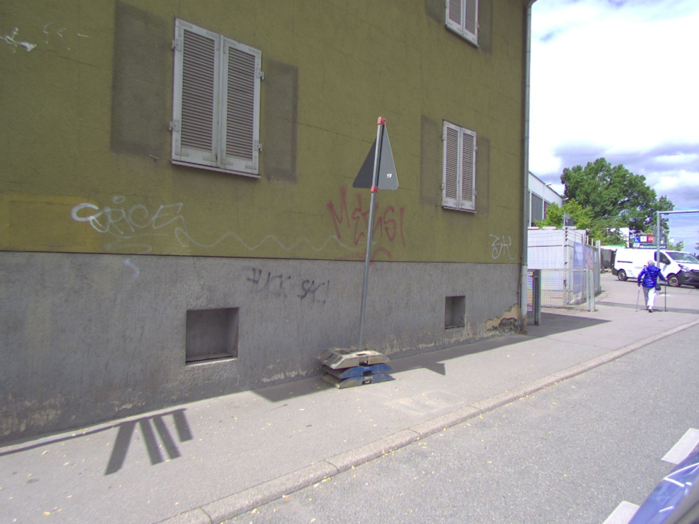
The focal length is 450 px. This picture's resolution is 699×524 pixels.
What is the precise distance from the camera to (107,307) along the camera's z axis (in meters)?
3.75

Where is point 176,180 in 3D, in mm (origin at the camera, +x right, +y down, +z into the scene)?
(-1637, -741, 4156)

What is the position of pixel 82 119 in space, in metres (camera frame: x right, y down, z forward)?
(-2.21, -1.14, 3.58)

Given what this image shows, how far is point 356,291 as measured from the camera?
5.88m

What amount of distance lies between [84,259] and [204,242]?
1096 millimetres

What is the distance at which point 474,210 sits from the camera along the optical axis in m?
7.88

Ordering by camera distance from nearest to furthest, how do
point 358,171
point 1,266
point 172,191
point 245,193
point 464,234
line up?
point 1,266 < point 172,191 < point 245,193 < point 358,171 < point 464,234

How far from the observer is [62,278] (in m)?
3.51

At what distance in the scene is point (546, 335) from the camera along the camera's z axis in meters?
8.94

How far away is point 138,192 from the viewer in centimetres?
392

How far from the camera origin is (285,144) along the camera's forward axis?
5.06 m

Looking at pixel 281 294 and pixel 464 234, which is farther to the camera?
pixel 464 234

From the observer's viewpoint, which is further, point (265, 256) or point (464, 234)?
point (464, 234)

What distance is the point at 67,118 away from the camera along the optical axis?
3507 mm

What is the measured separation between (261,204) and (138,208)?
1.32m

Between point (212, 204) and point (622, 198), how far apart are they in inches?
3225

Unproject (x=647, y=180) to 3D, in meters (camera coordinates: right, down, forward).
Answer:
(46.55, -12.45, 75.08)

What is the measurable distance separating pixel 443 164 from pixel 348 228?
2333 mm

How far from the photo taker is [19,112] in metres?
3.26

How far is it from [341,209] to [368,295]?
111 cm

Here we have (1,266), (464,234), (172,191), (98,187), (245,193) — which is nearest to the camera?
(1,266)

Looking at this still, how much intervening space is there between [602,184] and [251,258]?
83.3 meters

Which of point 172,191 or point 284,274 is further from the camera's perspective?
point 284,274
